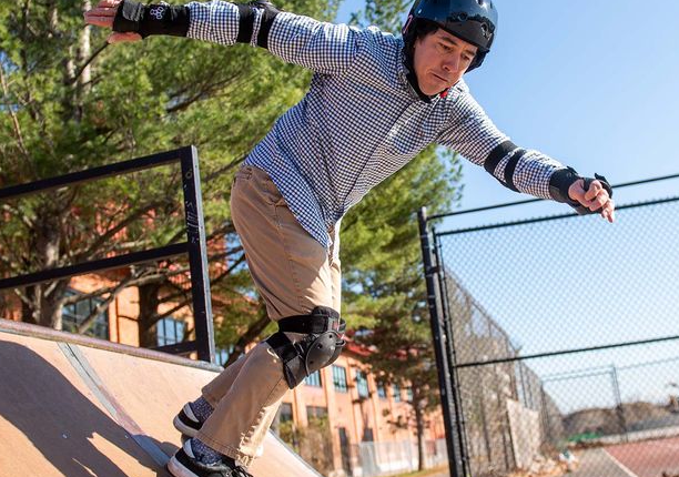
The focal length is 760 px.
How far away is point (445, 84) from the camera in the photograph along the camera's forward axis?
8.20 ft

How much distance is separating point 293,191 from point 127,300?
1934cm

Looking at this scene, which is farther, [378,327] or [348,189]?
[378,327]

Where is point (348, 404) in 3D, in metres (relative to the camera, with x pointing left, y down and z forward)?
(-0.49, 8.44, 38.43)

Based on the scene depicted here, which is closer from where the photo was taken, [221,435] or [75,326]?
[221,435]

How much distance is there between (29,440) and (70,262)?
10.1 meters

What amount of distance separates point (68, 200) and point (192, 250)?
24.2ft

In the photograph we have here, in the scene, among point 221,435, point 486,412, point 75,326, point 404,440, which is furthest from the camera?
point 404,440

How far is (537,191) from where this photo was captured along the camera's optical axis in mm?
2670

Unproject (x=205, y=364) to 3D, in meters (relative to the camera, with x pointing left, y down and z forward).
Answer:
(0.69, 0.65, 3.93)

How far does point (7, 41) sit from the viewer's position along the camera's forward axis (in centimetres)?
961

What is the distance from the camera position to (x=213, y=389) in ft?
8.72

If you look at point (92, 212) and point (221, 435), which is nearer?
point (221, 435)

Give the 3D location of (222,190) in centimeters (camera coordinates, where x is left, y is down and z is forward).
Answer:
(174, -72, 1153)

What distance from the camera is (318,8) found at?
12158mm

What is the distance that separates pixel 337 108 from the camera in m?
2.56

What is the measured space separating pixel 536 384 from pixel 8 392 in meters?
13.6

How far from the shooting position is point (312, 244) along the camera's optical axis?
2.45 meters

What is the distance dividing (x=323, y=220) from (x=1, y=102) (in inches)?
337

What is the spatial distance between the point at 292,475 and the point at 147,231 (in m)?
8.57

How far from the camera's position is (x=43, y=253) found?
11.2 meters

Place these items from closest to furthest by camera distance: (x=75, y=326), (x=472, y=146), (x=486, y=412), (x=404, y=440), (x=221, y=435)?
(x=221, y=435) < (x=472, y=146) < (x=486, y=412) < (x=75, y=326) < (x=404, y=440)

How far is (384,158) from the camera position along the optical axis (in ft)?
8.65
